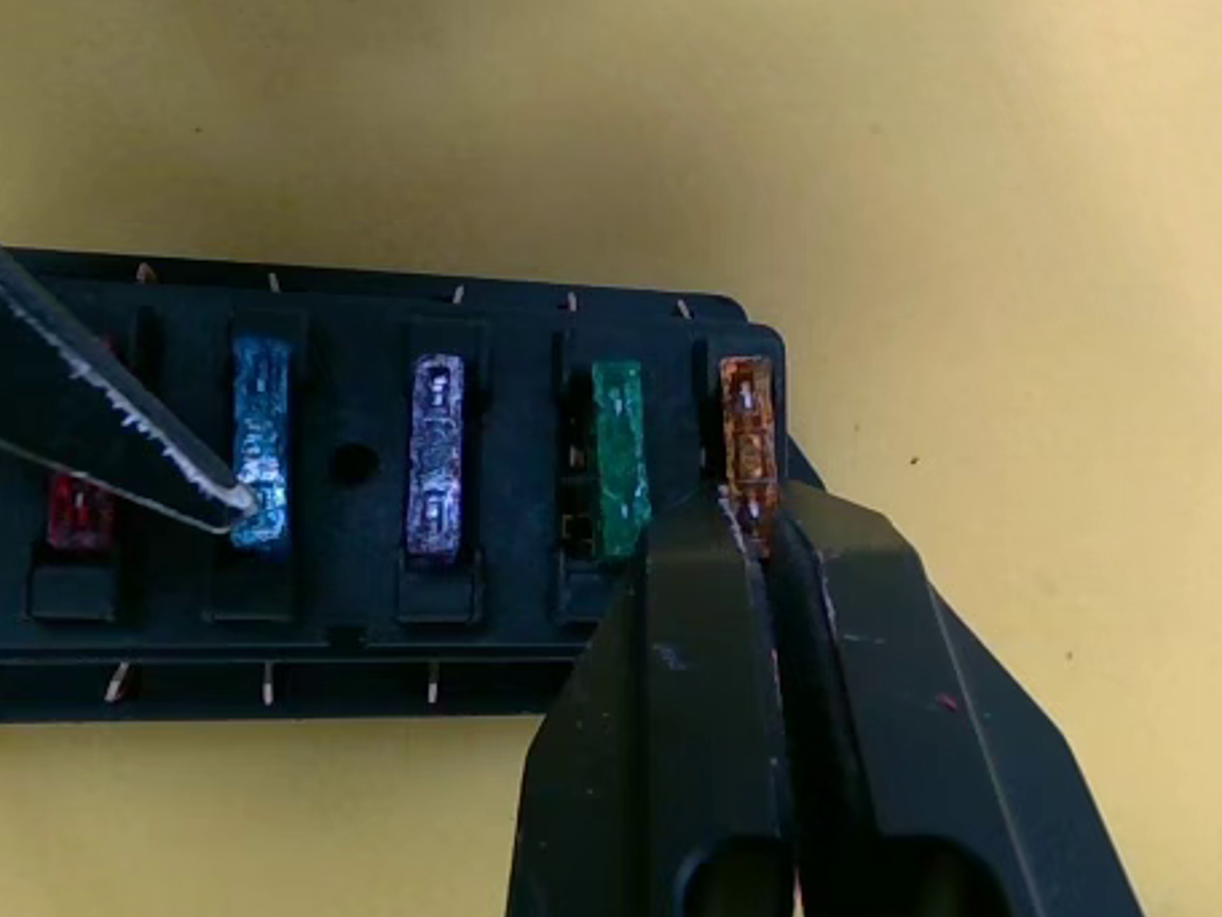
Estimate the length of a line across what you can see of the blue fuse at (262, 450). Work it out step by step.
Actual size ≈ 2.1 cm
Opposite edges: (261, 553), (264, 336)
Size in pixels = √((264 − 261)² + (553 − 336)²) = 217 px
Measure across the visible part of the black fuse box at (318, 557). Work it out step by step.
Actual size ≈ 5.1 cm
Opposite edges: (318, 269), (318, 714)
Size in pixels = 714 − 269 = 445 px
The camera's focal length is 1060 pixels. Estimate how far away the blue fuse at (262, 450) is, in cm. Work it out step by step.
Distance = focal length × actual size / size in pixels = 1060 × 2.1 / 217 = 10.3 cm
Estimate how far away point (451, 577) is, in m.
0.106
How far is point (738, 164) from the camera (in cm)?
14.6
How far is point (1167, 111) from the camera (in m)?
0.166
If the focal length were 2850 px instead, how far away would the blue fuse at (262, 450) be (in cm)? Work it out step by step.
Distance = focal length × actual size / size in pixels = 2850 × 2.1 / 217 = 27.6 cm
